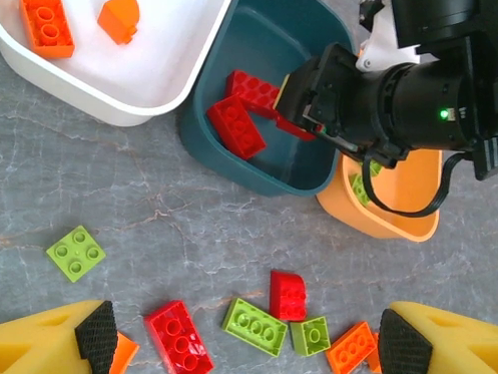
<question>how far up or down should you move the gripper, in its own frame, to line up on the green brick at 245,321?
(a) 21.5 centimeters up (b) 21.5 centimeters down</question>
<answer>b</answer>
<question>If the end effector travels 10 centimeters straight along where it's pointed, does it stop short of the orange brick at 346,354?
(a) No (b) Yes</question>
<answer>b</answer>
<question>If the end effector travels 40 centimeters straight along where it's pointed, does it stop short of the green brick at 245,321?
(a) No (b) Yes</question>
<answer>a</answer>
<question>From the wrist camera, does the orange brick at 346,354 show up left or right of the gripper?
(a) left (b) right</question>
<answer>b</answer>
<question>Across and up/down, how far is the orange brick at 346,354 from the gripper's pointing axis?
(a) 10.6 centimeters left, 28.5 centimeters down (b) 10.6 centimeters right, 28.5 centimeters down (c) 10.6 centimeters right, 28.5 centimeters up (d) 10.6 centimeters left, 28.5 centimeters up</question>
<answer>b</answer>
